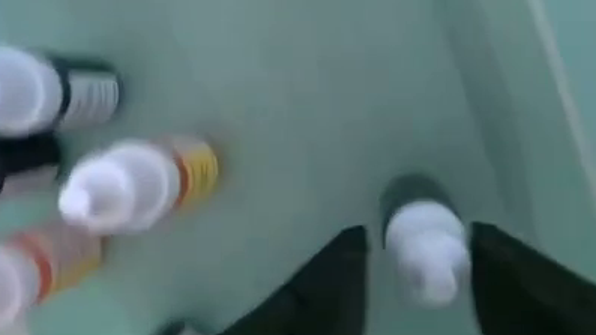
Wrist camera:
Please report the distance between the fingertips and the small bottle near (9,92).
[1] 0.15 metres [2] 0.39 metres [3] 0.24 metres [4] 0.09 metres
[4]
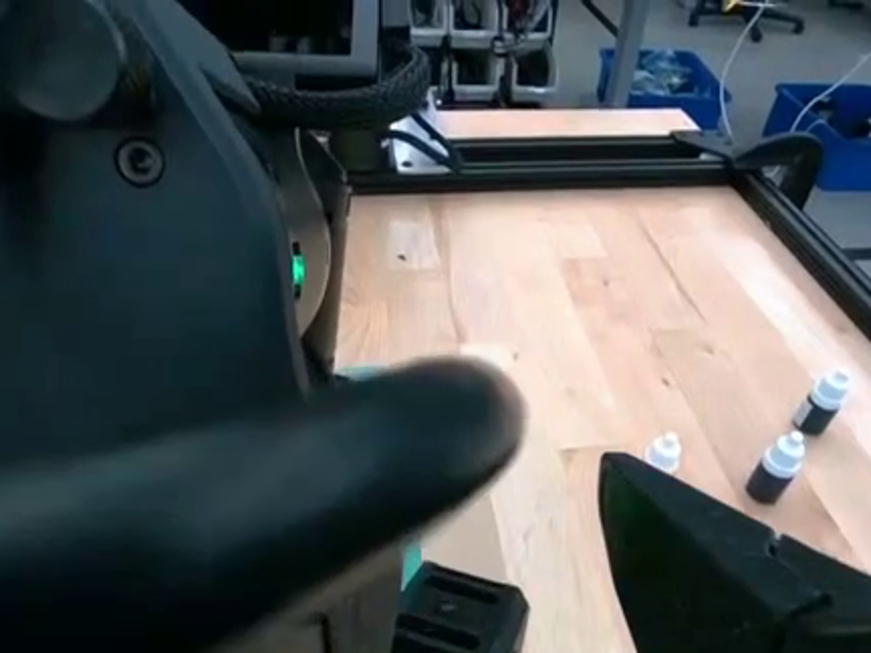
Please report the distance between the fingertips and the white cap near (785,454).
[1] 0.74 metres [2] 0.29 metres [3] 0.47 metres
[2]
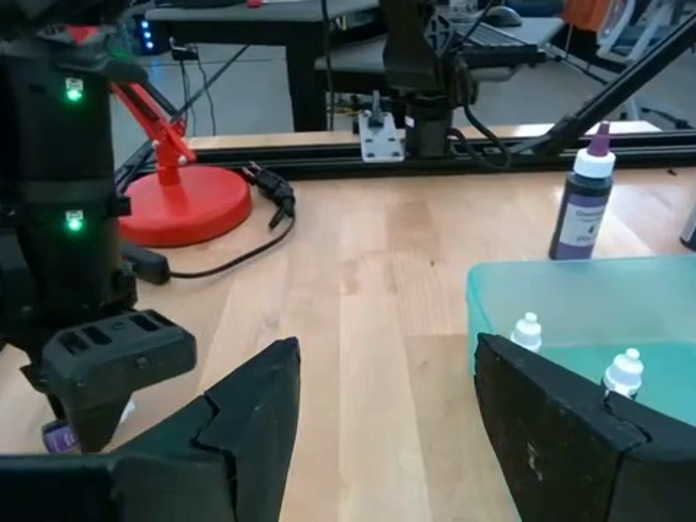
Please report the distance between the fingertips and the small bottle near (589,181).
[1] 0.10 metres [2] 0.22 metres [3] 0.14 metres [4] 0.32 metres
[4]
